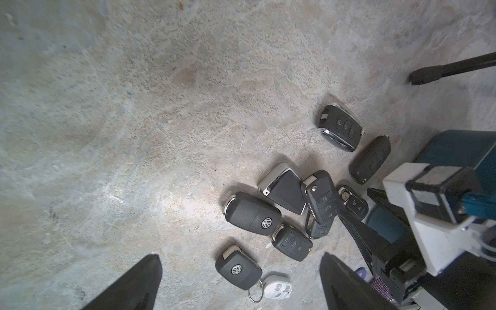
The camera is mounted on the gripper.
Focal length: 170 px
The true width of the car key at pixel (250, 213) is three centimetres.
